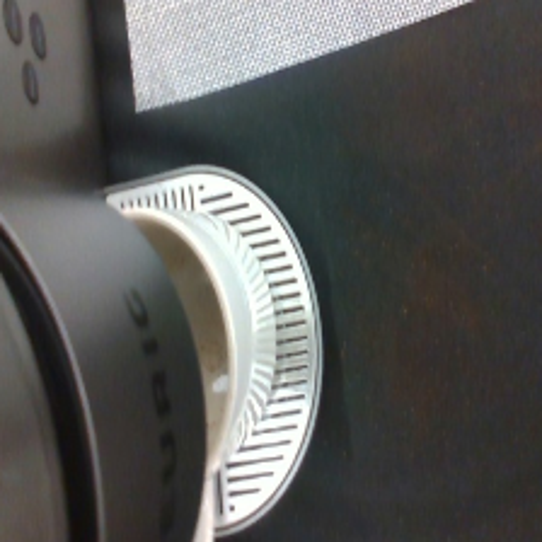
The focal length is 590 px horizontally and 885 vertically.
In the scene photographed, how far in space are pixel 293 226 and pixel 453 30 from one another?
12.4 centimetres

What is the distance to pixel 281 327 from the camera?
354 millimetres

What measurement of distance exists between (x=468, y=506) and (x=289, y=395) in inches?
4.56

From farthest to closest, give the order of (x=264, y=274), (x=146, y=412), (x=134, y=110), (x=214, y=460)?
(x=134, y=110)
(x=264, y=274)
(x=214, y=460)
(x=146, y=412)

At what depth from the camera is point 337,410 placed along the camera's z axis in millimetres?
371

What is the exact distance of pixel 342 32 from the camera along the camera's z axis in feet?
1.22

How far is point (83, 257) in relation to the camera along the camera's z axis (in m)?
0.14

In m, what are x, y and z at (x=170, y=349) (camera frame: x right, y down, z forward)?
(-0.030, 0.014, 0.161)

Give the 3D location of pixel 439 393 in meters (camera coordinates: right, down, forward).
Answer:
(0.096, 0.049, 0.361)

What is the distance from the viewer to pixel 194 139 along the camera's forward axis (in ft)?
1.27

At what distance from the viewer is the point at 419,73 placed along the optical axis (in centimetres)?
36.3

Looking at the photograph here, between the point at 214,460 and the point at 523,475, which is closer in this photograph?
the point at 214,460

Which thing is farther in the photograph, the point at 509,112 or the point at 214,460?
the point at 509,112

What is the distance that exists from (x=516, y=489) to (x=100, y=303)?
0.29 m

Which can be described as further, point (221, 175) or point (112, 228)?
point (221, 175)

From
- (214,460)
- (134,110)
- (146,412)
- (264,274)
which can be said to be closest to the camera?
(146,412)

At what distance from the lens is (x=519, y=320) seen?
0.35m

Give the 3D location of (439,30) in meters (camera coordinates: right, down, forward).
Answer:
(0.096, -0.097, 0.361)

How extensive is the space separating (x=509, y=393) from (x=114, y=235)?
270mm

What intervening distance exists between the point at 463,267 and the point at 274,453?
0.14 metres

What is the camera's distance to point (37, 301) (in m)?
0.13

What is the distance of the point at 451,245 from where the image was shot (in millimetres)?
360

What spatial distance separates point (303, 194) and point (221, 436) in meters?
0.14
